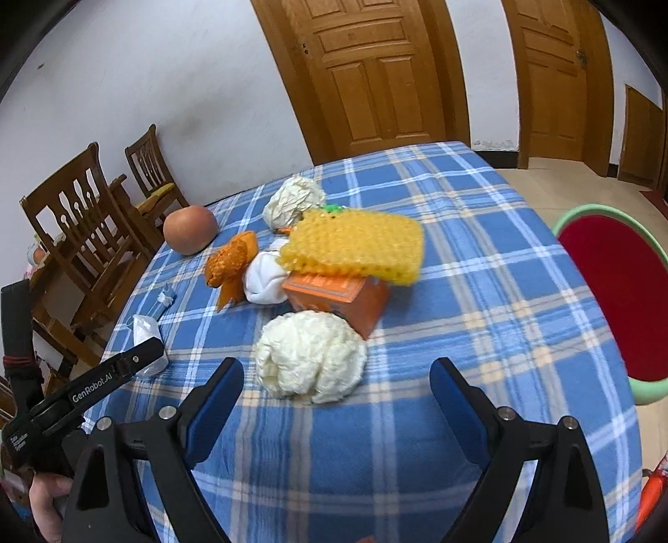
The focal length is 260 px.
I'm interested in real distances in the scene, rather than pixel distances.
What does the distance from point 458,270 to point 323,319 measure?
0.364ft

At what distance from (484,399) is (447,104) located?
1.677 metres

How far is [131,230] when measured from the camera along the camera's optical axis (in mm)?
803

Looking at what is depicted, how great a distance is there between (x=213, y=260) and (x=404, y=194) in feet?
0.670

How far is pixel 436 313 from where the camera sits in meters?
0.160

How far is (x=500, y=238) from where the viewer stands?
0.183 metres

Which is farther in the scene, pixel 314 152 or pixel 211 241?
pixel 314 152

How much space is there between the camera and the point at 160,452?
0.162 ft

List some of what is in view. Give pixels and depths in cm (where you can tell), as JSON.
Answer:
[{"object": "apple", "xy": [190, 230], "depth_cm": 28.5}, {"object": "white paper ball", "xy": [311, 357], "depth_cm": 12.5}, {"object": "yellow net", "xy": [355, 247]}, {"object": "red tub", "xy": [618, 293]}, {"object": "orange box", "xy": [340, 295], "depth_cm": 13.6}, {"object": "blue checked table", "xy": [480, 301], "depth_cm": 15.5}]

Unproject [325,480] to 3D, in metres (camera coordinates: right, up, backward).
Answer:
(-0.005, -0.103, -0.111)

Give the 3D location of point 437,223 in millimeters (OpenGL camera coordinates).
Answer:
(94, 61, -215)

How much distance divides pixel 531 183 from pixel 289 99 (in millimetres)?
1486

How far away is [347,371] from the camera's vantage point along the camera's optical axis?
0.132m

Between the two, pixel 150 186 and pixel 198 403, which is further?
pixel 150 186

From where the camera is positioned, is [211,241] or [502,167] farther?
[502,167]

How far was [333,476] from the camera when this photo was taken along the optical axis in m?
0.112

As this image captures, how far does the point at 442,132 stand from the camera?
1.347m

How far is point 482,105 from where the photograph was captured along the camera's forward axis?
0.982 m
